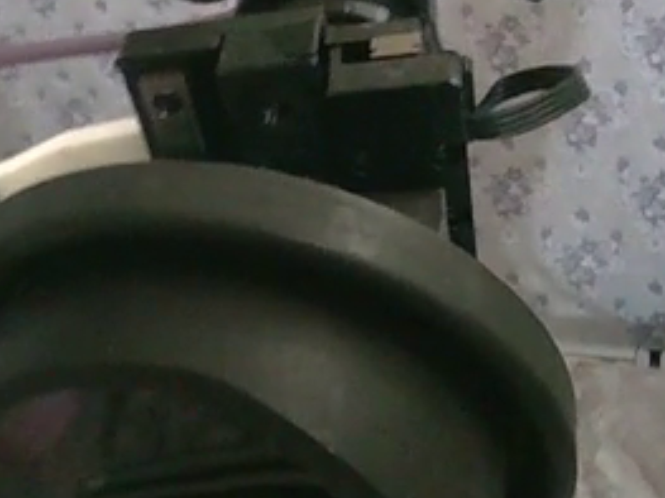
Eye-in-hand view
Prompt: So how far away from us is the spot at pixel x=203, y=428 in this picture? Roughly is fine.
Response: 4 inches.

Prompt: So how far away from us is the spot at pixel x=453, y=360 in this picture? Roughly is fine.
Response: 4 inches.

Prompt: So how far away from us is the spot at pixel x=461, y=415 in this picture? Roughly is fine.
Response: 4 inches.

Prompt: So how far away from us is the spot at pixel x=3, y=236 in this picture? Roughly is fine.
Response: 4 inches.

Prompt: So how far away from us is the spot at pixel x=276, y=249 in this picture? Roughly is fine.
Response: 4 inches.

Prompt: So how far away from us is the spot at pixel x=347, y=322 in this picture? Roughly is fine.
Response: 4 inches.

